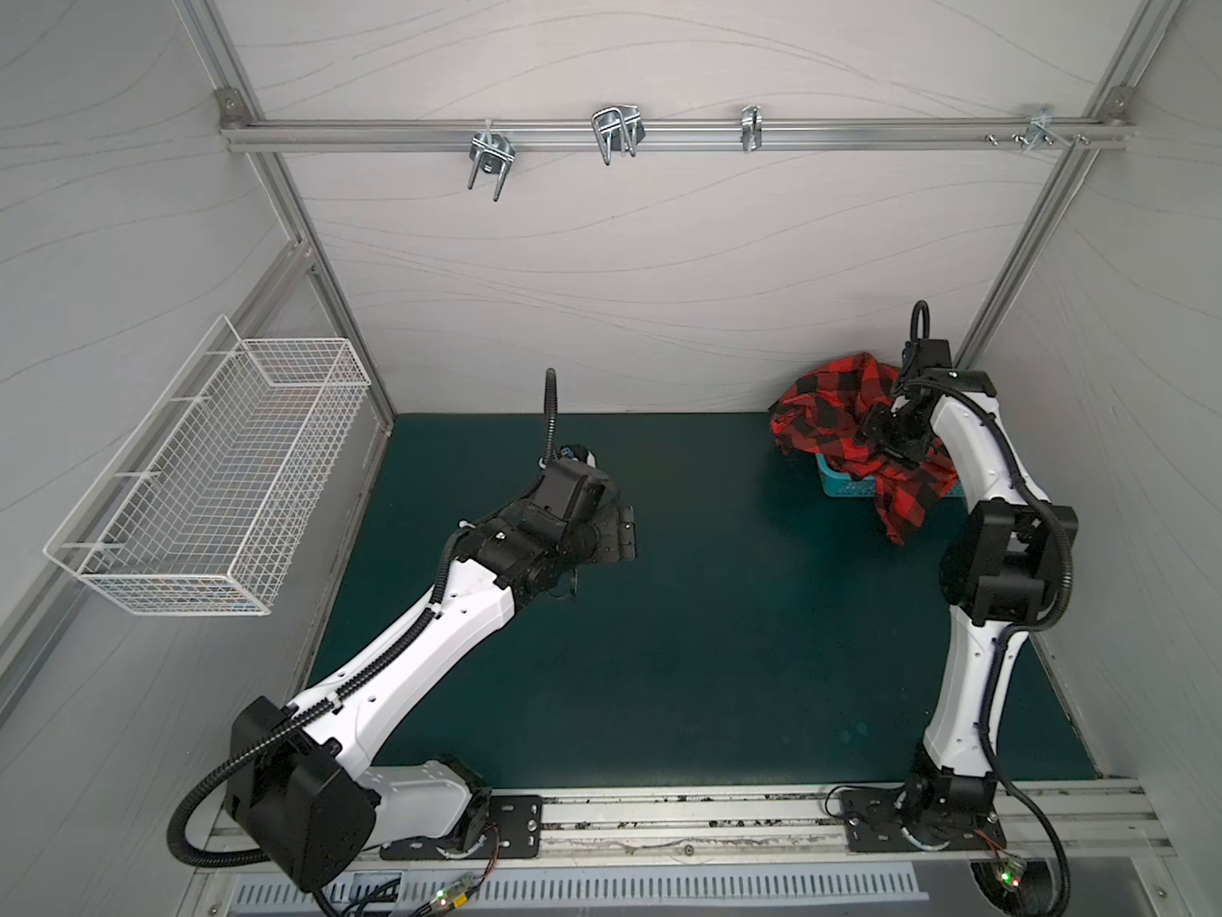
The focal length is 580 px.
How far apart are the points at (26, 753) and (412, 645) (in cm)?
39.8
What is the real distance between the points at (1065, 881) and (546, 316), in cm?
111.8
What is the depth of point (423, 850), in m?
0.732
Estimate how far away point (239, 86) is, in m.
0.780
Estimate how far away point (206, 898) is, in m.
0.703
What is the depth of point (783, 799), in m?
0.786
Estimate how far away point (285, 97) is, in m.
0.820
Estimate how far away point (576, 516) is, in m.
0.604
